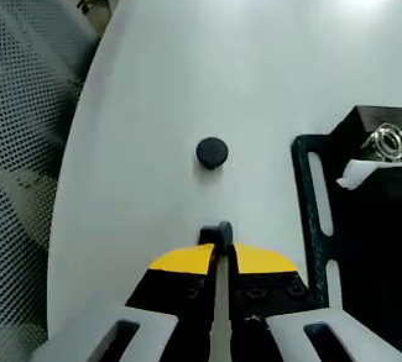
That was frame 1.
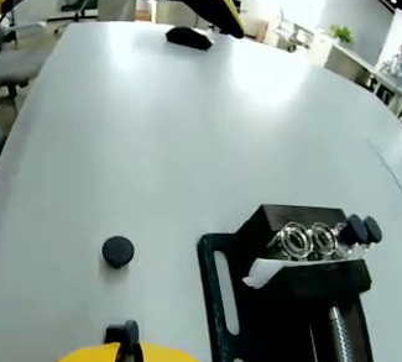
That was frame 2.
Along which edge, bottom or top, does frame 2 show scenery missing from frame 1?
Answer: top
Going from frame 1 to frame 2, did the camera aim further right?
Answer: yes
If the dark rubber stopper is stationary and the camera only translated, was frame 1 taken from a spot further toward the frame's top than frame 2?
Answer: no
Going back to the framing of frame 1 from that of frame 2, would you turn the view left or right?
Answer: left
